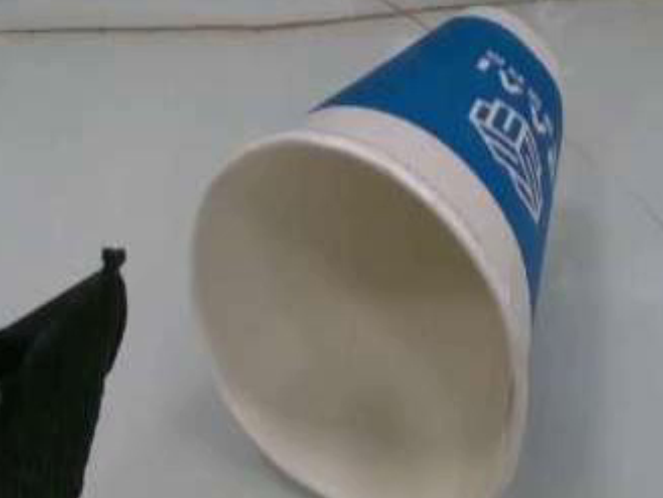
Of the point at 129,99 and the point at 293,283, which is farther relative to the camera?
the point at 129,99

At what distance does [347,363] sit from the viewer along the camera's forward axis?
18.6cm

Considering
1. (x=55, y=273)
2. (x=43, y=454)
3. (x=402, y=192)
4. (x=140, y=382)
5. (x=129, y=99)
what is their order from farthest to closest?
(x=129, y=99)
(x=55, y=273)
(x=140, y=382)
(x=402, y=192)
(x=43, y=454)

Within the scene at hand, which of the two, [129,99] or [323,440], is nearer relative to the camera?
[323,440]

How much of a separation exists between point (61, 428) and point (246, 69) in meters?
0.267

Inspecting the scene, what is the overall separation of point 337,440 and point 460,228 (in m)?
0.080

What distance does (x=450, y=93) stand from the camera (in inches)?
6.34

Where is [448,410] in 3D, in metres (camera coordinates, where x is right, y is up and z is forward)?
(0.031, -0.032, 0.171)

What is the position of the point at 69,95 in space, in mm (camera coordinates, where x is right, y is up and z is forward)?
(-139, 61, 347)

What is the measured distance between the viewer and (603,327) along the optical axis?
0.208 m

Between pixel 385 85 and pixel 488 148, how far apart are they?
0.091ft

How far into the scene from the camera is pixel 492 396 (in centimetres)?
15.6

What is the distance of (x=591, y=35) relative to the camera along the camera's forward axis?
32.4cm

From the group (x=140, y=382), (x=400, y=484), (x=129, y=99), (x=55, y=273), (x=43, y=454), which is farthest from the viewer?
(x=129, y=99)

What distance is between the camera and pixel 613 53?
1.024 ft

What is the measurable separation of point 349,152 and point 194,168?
172mm

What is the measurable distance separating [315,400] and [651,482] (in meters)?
0.093

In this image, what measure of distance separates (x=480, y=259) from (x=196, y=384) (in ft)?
0.385

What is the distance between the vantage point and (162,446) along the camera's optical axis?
0.199 meters

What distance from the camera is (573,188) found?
25.3 centimetres

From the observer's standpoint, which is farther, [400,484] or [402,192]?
[400,484]

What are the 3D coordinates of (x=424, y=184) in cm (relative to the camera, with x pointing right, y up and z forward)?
(1.8, 0.9, 12.5)

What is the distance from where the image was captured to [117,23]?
39.6cm
